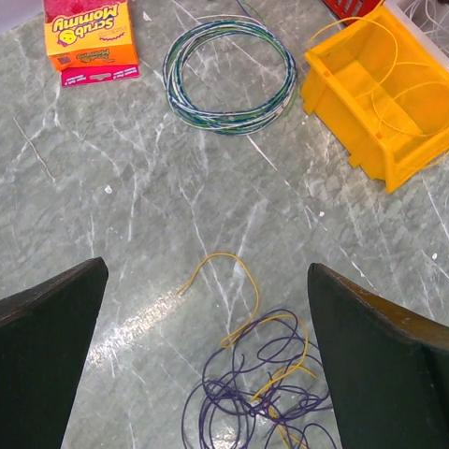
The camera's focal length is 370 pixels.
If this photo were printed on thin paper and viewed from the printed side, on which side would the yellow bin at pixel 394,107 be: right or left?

right

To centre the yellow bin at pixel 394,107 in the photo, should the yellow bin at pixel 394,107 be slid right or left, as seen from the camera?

left

